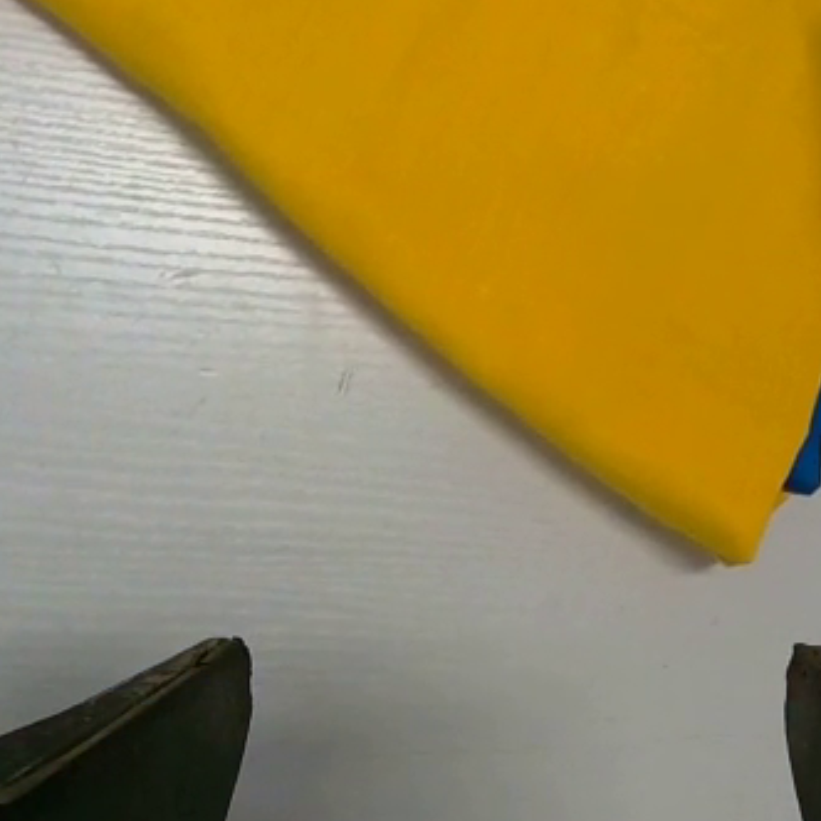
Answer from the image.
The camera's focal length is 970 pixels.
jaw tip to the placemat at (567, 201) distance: 16 centimetres
